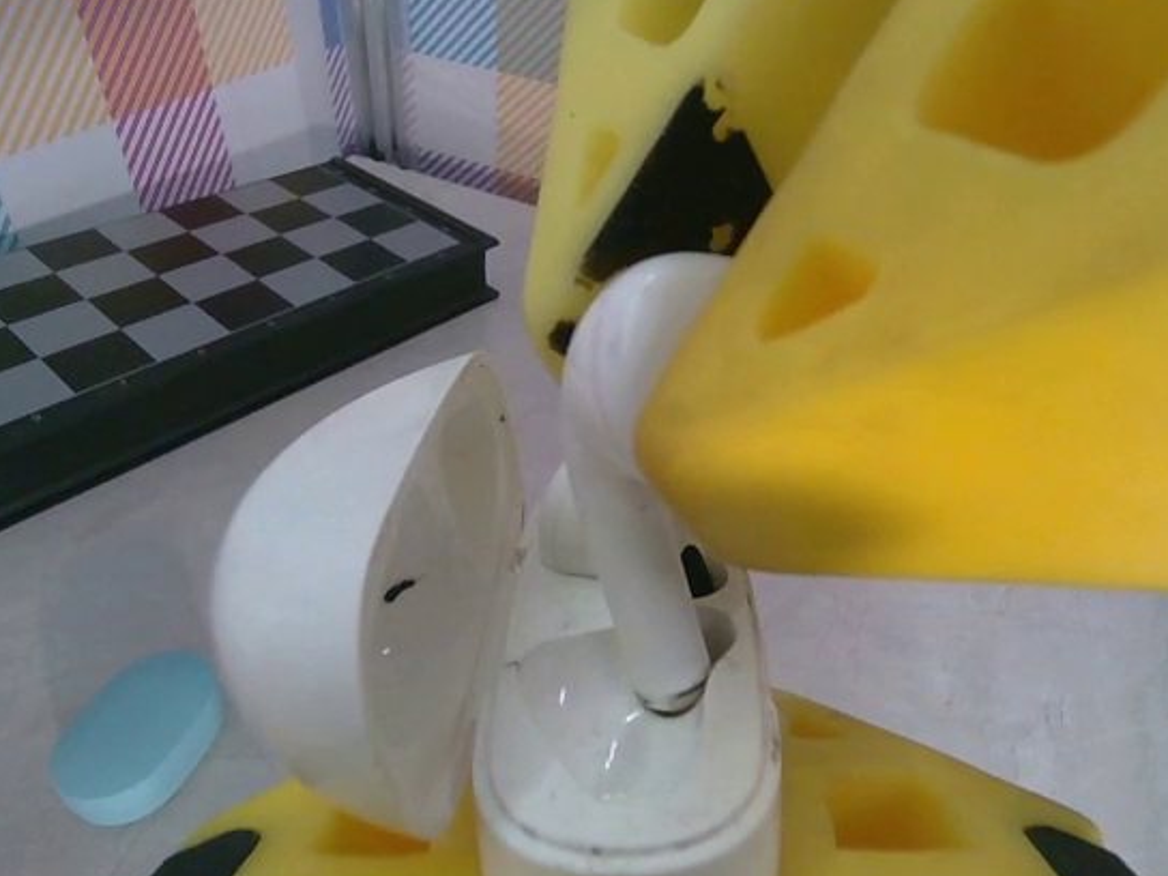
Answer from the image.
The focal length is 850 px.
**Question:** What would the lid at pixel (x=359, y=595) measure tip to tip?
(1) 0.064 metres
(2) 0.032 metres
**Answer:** 2

